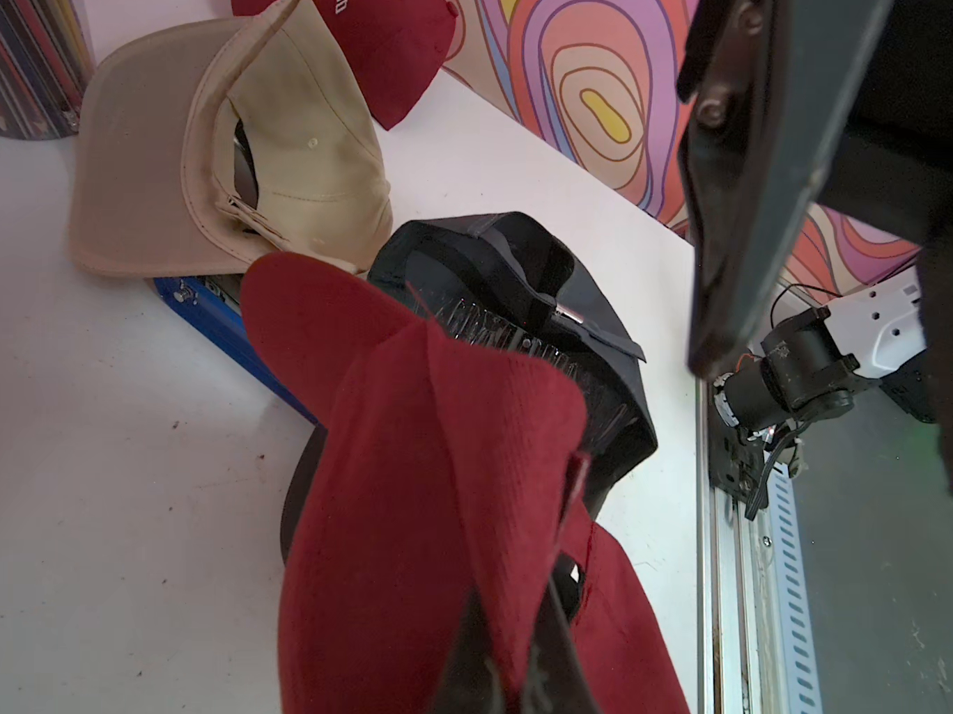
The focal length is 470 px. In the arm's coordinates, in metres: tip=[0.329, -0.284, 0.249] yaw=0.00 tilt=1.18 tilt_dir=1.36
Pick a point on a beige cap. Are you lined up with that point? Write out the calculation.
Beige cap: pixel (162, 213)
Spot straight below the gripper: (506, 568)
Offset right in the picture ≈ -0.155 m
Offset up in the picture ≈ 0.213 m
Picture right, in the arm's axes = (cos(yaw), sin(yaw)) = (cos(0.00), sin(0.00)) = (1.000, 0.000)
Picture up, in the arm's axes = (-sin(yaw), cos(yaw)) = (0.000, 1.000)
Move = offset right * picture right + offset up * picture up = -0.155 * (1.000, 0.000) + 0.213 * (0.000, 1.000) = (-0.155, 0.213) m
Goal = tip + move = (0.329, -0.284) + (-0.155, 0.213) = (0.174, -0.071) m
Distance to move = sqrt((-0.155)^2 + 0.213^2) = 0.263 m
Lined up (within 0.02 m)? 0.263 >= 0.02, so no
